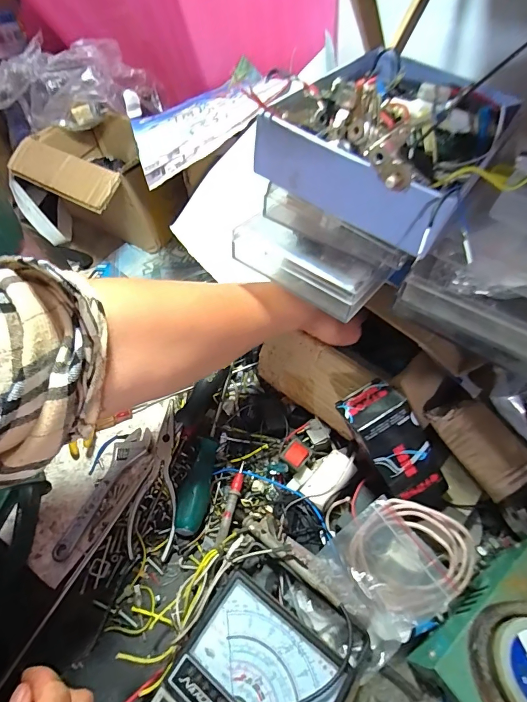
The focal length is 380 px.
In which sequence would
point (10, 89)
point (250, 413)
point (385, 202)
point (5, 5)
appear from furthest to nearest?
point (5, 5)
point (10, 89)
point (250, 413)
point (385, 202)

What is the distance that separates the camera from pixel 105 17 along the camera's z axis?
587 millimetres

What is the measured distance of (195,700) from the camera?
26.9 centimetres

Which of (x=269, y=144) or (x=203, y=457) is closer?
(x=269, y=144)

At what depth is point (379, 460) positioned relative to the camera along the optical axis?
32.5cm

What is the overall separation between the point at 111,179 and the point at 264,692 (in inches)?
22.66

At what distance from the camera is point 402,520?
0.330 metres

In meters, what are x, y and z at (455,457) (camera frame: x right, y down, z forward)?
(0.193, 0.107, 0.384)

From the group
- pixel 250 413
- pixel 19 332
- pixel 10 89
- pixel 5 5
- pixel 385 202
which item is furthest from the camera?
pixel 5 5

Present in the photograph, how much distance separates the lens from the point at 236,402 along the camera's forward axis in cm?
46.2

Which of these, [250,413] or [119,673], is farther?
[250,413]

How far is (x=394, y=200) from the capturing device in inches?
8.60

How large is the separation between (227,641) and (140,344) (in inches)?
9.26

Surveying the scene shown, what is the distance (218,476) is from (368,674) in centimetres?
20.8

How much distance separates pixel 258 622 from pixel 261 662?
24mm

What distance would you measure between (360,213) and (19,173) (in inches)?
22.12

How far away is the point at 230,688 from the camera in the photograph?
0.275 metres

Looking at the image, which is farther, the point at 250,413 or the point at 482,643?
the point at 250,413

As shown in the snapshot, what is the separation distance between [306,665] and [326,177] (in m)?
0.342

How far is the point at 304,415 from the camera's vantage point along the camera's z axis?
17.17 inches

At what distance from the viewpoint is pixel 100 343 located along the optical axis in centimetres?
22.6

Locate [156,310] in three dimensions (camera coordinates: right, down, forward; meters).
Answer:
(-0.075, -0.028, 0.266)

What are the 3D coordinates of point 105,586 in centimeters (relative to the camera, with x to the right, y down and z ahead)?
(-14.7, 21.8, 35.4)
